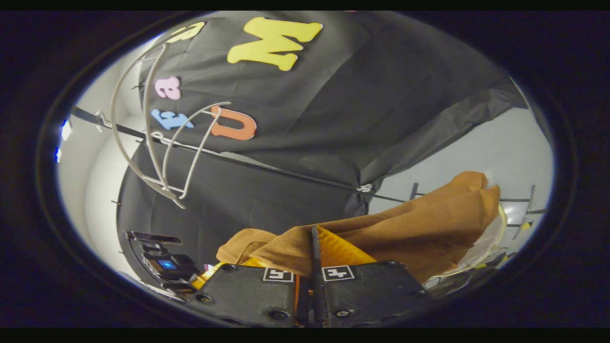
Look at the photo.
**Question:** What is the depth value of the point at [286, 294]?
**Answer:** Around 5.5 cm.

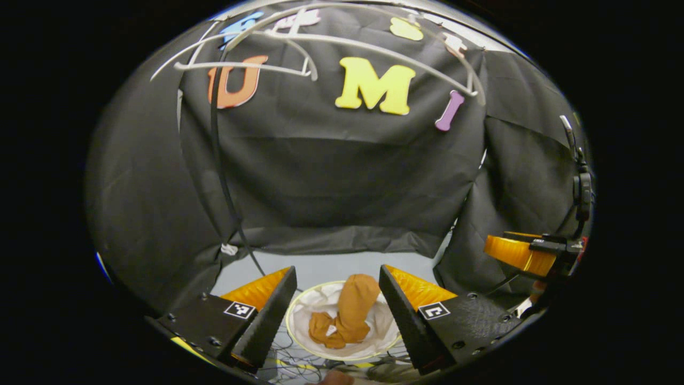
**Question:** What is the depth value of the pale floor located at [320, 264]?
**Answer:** Around 95.7 cm.

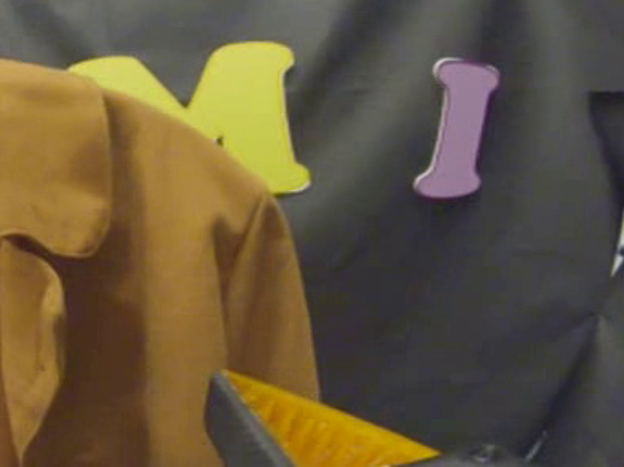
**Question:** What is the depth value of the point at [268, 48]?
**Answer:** Around 82.3 cm.

